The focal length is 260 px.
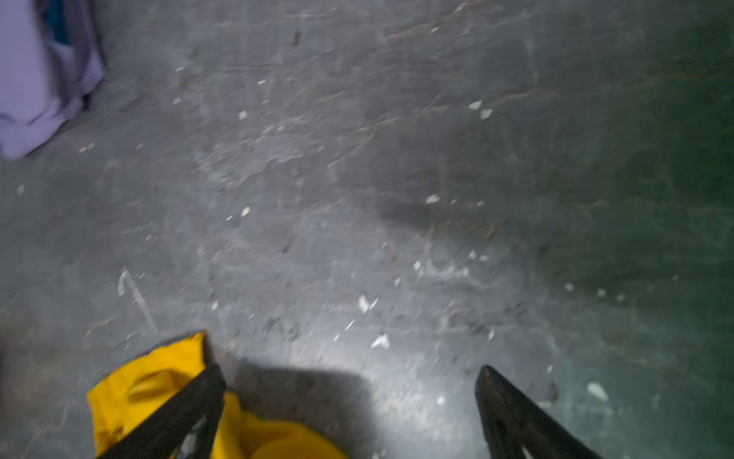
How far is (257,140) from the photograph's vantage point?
19.0 centimetres

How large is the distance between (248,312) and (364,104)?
0.163 m

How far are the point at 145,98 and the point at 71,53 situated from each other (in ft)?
0.217

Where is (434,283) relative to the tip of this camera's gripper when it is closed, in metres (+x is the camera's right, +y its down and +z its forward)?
(0.046, -0.021, 0.057)

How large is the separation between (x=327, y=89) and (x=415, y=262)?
0.120 m

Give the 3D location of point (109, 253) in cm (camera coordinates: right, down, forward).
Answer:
(-23.9, 2.1, 24.9)

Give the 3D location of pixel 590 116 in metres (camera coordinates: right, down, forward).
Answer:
(0.116, -0.052, 0.127)

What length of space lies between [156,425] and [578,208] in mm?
185

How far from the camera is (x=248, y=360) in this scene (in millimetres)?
198

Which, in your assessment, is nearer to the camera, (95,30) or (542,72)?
(542,72)

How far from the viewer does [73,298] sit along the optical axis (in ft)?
0.889

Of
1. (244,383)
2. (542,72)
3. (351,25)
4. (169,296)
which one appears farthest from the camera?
(169,296)

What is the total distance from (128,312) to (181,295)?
7.2cm

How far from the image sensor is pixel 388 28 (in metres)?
0.158

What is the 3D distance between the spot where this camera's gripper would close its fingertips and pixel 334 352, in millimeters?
85

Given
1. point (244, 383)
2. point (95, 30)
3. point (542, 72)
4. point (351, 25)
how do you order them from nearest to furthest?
point (542, 72) < point (351, 25) < point (244, 383) < point (95, 30)

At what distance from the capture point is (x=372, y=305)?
0.165m

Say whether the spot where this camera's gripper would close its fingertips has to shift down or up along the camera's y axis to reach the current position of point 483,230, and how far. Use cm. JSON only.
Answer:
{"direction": "up", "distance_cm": 5.0}

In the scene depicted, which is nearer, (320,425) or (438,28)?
(438,28)

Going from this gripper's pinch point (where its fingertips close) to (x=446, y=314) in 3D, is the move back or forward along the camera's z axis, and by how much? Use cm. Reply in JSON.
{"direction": "forward", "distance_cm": 5.6}

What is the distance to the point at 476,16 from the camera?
14.2 centimetres

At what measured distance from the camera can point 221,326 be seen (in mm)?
206

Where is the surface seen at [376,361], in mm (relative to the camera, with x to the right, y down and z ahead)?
(13, 79, 165)

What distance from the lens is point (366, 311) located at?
0.546 feet

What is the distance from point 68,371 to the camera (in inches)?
10.93

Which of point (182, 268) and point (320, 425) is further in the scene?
point (182, 268)

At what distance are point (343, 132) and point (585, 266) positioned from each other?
151 millimetres
